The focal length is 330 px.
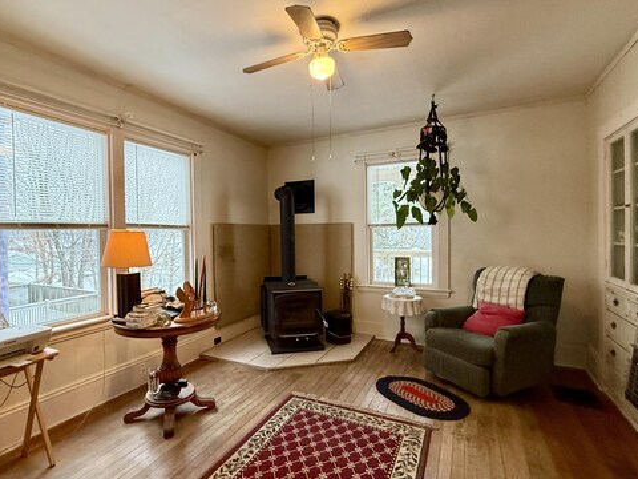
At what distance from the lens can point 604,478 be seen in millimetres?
1973

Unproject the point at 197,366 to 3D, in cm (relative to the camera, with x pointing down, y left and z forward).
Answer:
(130, 126, 330)

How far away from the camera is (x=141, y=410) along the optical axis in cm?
231

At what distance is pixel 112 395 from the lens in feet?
8.50

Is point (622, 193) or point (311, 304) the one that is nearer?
point (622, 193)

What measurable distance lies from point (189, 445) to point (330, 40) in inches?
106

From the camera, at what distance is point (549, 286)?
122 inches

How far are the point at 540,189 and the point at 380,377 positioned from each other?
249 cm

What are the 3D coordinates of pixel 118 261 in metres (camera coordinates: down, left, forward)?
(0.15, 1.39, 2.17)

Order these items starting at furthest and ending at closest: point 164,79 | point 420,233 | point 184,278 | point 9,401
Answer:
point 420,233 > point 184,278 > point 164,79 > point 9,401

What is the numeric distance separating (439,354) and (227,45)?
297 centimetres

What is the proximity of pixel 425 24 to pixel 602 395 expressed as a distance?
10.4 ft

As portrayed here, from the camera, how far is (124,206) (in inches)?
107

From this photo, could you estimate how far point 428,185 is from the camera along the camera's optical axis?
11.6ft

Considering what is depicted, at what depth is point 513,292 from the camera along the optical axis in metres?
3.20

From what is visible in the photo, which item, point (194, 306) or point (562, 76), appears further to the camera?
point (562, 76)

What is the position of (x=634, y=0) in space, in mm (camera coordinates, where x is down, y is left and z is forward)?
(-1338, -1751, 2062)

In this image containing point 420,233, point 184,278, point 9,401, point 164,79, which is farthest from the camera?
point 420,233

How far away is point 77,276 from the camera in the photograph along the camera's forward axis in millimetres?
2412

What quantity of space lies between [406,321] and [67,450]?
3.40m

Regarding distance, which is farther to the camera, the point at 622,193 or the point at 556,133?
the point at 556,133

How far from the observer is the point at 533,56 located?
264cm

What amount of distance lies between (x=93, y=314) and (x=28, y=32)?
6.61 feet
